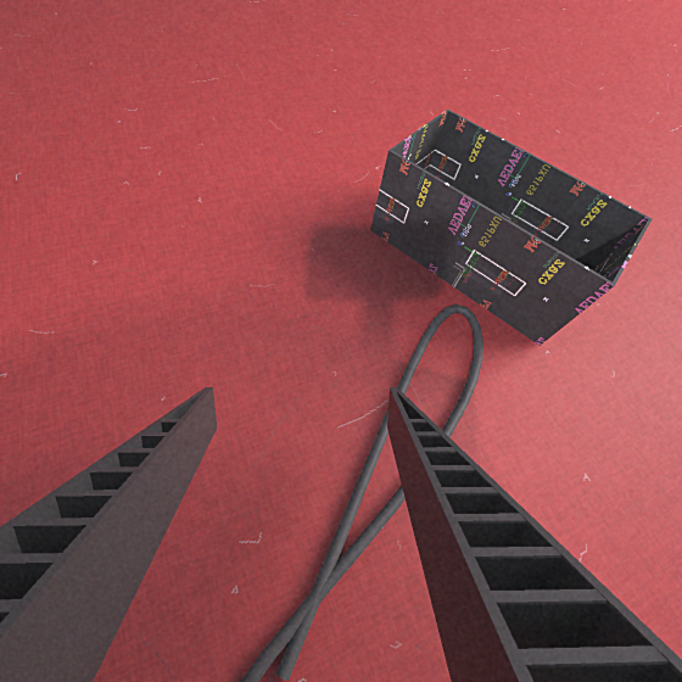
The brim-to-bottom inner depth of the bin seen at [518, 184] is 0.055 m.
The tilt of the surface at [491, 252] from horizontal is 90 deg.
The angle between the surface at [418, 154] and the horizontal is 90 deg.
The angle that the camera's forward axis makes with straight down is 29 deg.
